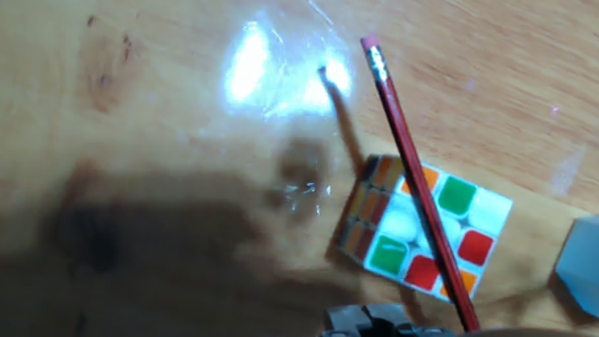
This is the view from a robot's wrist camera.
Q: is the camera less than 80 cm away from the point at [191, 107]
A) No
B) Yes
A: B)
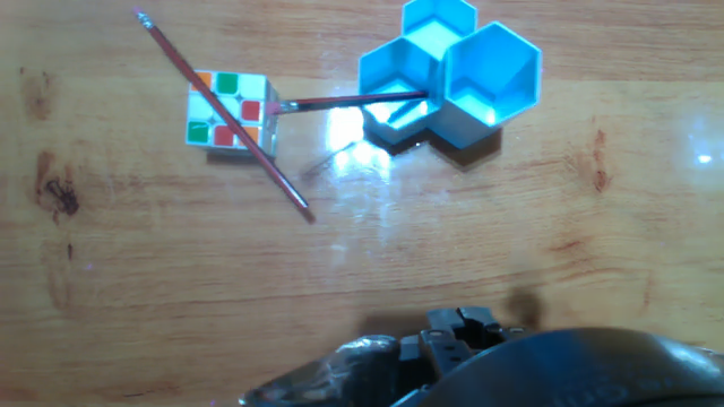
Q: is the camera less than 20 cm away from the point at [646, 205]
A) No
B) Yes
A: A)
